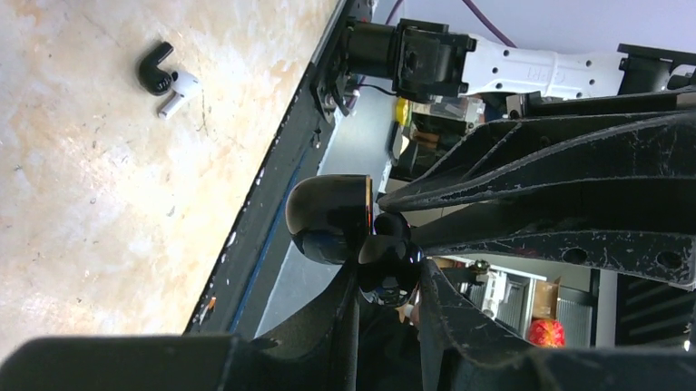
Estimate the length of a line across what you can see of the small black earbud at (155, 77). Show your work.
True span ≈ 2.5 cm
Edges: (155, 48), (155, 94)
Span in pixels = 94 - 48 = 46 px
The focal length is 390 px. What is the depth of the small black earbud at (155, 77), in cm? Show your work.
Depth = focal length · true span / span in pixels = 390 · 2.5 / 46 = 21.2 cm
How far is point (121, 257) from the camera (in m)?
0.223
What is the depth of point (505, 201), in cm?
18.3
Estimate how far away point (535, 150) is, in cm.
18.4
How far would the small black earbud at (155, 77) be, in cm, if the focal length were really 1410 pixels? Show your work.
Depth = focal length · true span / span in pixels = 1410 · 2.5 / 46 = 76.6 cm
